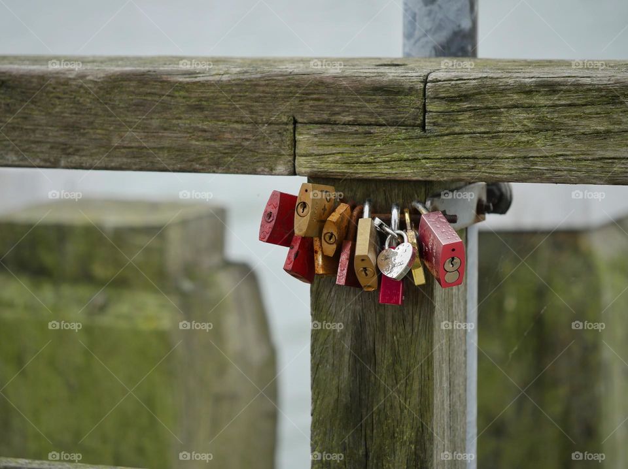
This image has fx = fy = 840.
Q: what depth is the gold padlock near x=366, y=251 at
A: about 59.8 centimetres
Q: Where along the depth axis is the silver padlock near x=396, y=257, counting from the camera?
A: about 59.8 centimetres
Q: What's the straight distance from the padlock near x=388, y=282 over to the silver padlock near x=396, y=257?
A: about 3.0 centimetres
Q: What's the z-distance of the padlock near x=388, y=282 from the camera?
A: about 62.1 centimetres
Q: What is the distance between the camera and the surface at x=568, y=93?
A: about 59.9 centimetres
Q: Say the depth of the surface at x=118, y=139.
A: about 68.7 centimetres
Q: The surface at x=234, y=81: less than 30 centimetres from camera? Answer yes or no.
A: no
